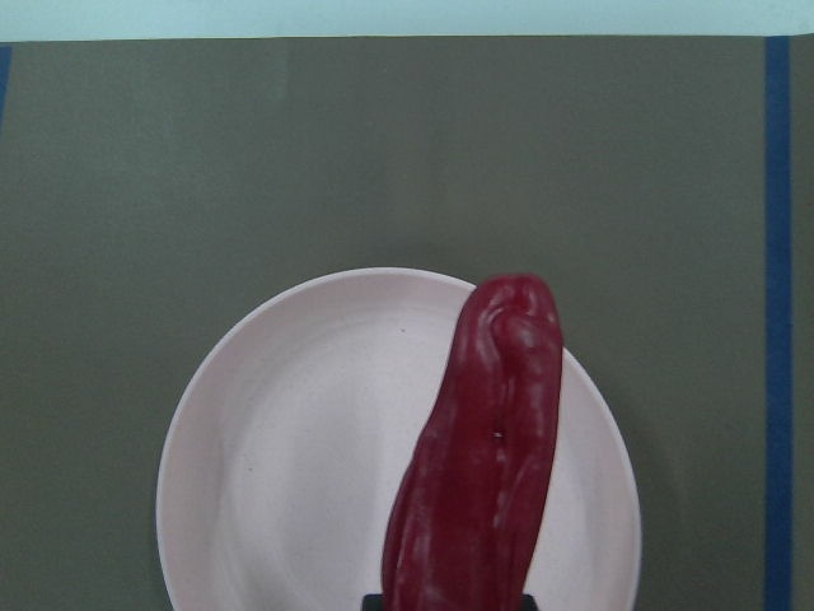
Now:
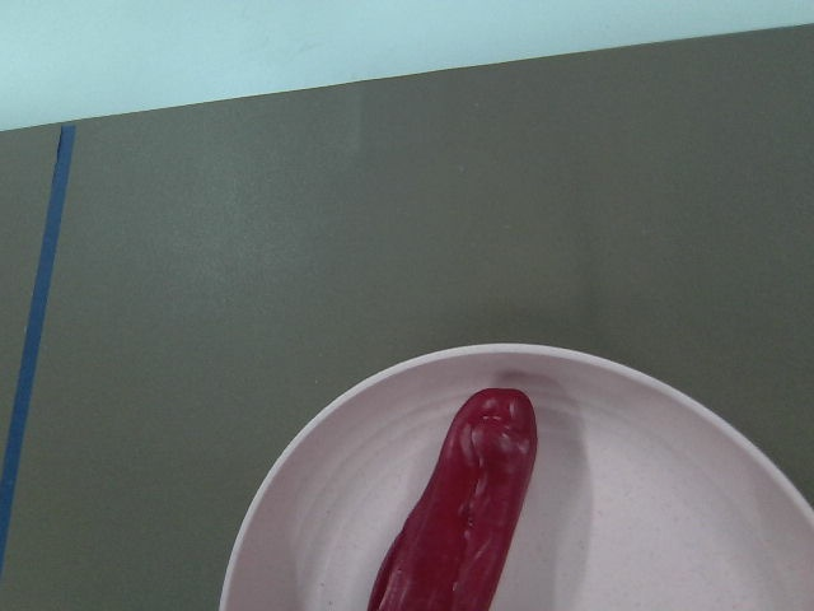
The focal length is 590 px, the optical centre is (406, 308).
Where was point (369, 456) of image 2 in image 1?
[284, 352]
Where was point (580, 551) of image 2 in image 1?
hidden
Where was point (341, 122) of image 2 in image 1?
[269, 72]
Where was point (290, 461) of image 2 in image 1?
[219, 353]
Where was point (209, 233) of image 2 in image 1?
[146, 161]
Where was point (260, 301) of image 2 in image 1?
[192, 223]
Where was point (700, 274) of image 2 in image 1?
[545, 222]
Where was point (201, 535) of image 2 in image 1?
[139, 418]
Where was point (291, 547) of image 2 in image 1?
[218, 423]
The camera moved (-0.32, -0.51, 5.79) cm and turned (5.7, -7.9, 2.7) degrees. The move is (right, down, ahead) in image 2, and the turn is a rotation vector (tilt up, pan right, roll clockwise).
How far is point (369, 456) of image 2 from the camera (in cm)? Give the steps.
In image 1: (284, 352)
Lens distortion: small
Without the rotation = (284, 352) rotated by (-5.7, 7.9, -2.7) degrees = (370, 414)
Parallax in y = 414 − 456 = -42 px
Pixels from centre = 414 − 308 = 106 px
Depth = (focal length × move down − pixels from centre × move ahead) / parallax = (590 × (-0.51) − 106 × 5.79) / (-42) = (-300.9 − 613.74) / (-42) = -914.64 / (-42) = 21.8 cm
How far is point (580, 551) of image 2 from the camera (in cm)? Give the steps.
In image 1: hidden, so can't triangulate
Estimated depth ≈ 20.0 cm
